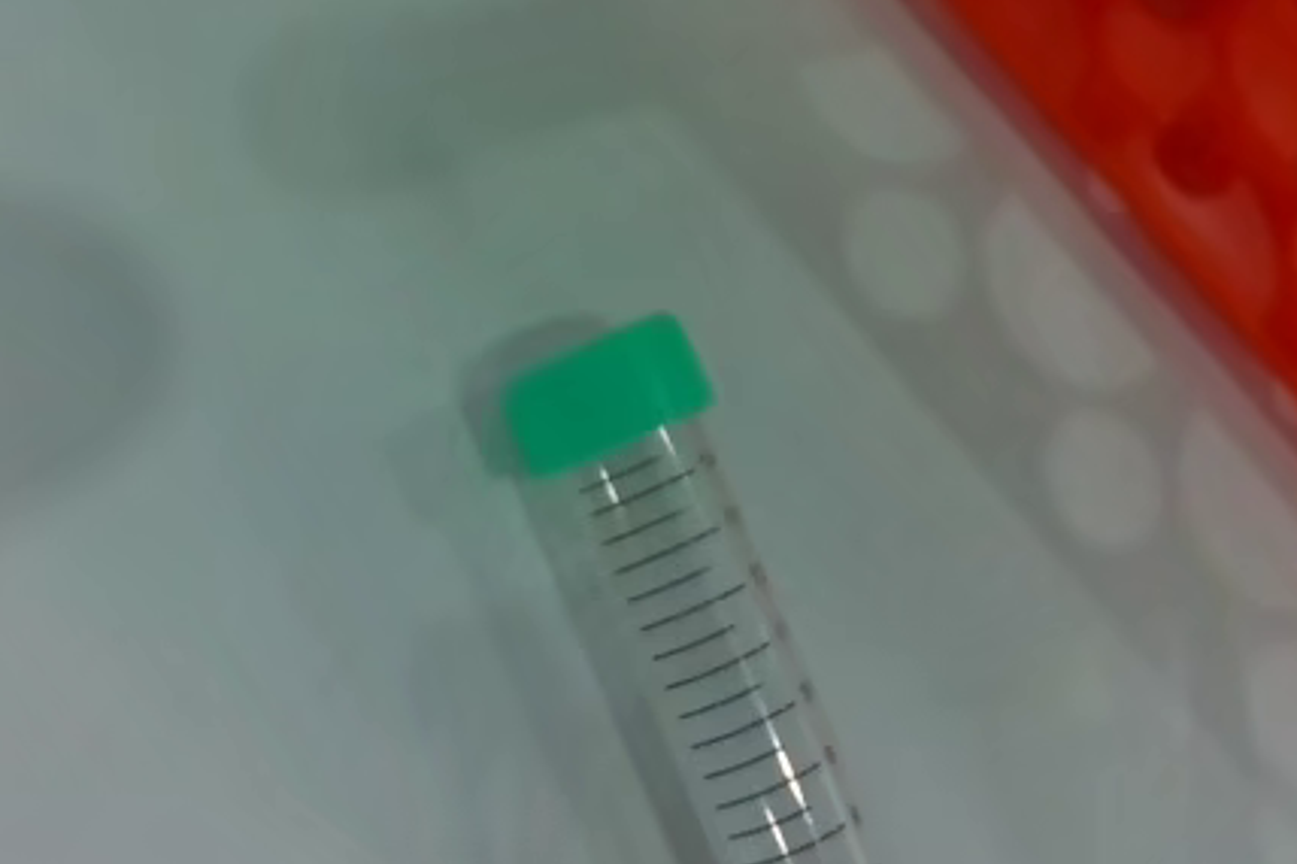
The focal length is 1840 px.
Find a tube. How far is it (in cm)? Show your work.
Location: (677, 665)
Endpoints: (594, 663), (772, 601)
Size in pixels = √((772 - 594)² + (663 - 601)²) = 188 px
Physical size ≈ 2.1 cm
Distance from the camera = focal length × physical size / size in pixels = 1840 × 2.1 / 188 = 20.6 cm
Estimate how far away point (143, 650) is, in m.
0.178
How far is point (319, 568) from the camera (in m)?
0.186
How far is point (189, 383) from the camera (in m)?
0.187
